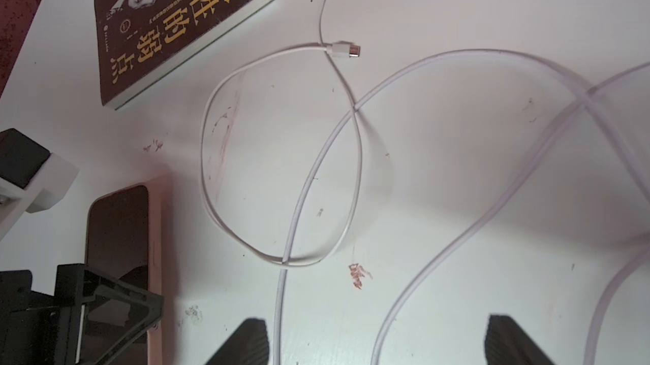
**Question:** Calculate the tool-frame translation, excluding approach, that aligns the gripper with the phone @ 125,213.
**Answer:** It's 20.9cm to the left and 9.0cm down.

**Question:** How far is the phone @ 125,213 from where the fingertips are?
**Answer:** It's 28.3cm.

